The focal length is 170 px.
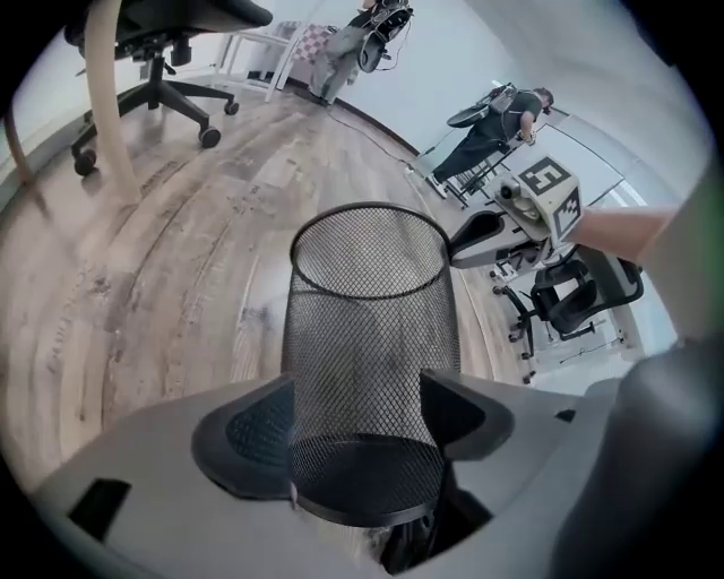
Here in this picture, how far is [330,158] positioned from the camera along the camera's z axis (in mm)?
648

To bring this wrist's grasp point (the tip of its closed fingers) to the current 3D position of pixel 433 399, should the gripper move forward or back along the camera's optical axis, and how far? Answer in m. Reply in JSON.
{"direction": "back", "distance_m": 0.046}

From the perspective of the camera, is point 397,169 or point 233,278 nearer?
point 233,278

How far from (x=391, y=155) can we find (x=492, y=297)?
1527mm

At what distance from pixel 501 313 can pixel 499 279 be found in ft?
1.364

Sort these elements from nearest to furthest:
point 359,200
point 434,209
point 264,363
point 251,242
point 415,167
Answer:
point 264,363
point 251,242
point 359,200
point 434,209
point 415,167

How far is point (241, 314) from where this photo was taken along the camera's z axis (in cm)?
23.4

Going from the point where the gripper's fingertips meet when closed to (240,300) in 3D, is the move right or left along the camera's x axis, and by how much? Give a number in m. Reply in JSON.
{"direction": "left", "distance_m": 0.195}

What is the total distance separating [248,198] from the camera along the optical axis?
1.083 feet

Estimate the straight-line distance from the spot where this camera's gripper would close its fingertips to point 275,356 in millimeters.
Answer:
190

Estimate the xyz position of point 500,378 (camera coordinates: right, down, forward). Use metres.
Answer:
(0.685, 0.427, 0.617)

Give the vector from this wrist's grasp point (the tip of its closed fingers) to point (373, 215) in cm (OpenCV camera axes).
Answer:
(0.6, -11.4, 2.3)

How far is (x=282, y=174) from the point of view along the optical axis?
429 mm

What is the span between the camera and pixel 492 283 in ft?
4.017

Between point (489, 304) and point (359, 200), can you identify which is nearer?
point (359, 200)

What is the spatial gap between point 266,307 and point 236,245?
13.3 cm

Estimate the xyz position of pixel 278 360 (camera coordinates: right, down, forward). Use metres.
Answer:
(-0.120, 0.109, 0.237)

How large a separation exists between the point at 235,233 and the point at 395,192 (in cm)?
82.8

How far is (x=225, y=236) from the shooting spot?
268 mm

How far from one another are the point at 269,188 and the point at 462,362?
0.772 m

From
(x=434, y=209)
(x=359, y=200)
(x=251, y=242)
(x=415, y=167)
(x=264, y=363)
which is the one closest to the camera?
(x=264, y=363)

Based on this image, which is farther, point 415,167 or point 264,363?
point 415,167

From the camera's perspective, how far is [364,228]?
0.130m

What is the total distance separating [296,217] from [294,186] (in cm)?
14.0

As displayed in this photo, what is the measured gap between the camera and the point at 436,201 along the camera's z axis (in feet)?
4.373

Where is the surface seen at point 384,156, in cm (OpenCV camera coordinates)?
(22.0, -108.6, 117.9)

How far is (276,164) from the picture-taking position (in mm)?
438
